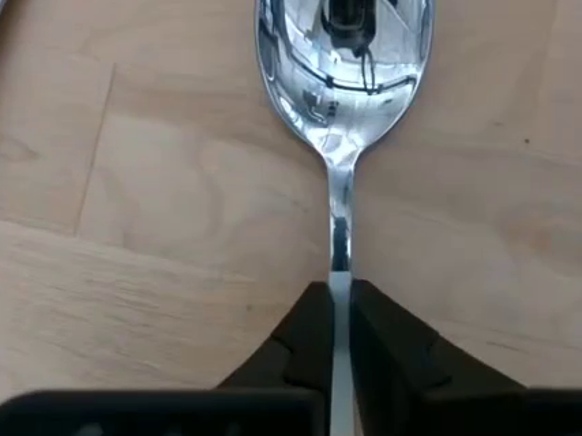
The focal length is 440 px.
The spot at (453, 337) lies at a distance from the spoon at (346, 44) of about 68 millimeters.
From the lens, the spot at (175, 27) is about 100 millimeters away.
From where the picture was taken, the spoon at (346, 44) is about 93 millimeters away.
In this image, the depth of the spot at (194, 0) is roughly 101 millimeters.
